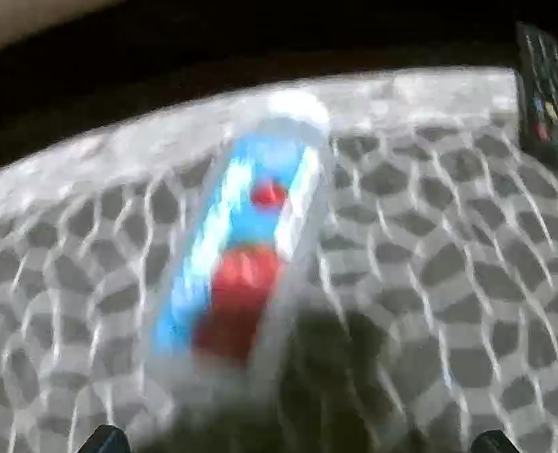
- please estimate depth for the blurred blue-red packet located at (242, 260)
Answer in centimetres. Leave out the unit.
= 18.1
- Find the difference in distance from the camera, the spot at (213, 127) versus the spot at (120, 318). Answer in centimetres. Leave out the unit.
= 6.2
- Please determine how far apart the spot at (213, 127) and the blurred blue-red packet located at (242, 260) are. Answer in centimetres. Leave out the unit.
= 13.0
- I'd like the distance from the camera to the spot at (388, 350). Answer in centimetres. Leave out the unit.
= 20.1
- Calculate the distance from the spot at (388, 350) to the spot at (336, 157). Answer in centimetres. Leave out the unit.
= 12.5
